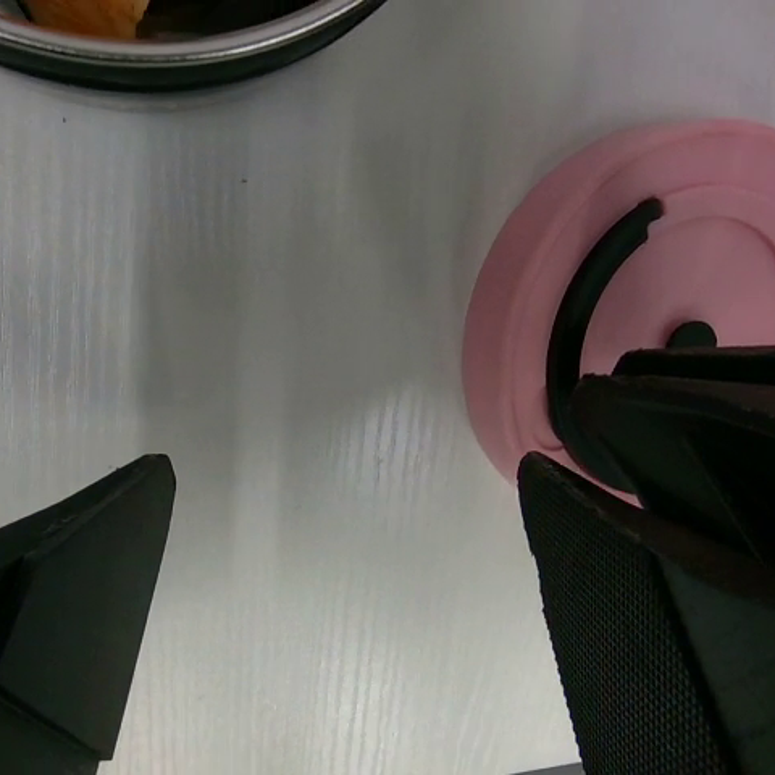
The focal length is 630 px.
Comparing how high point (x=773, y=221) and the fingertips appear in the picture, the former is higher.
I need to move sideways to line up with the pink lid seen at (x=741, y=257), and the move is 112 millimeters right.
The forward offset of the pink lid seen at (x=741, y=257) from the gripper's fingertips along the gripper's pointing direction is 61 millimeters.
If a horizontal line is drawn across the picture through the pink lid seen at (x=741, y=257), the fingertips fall below it.
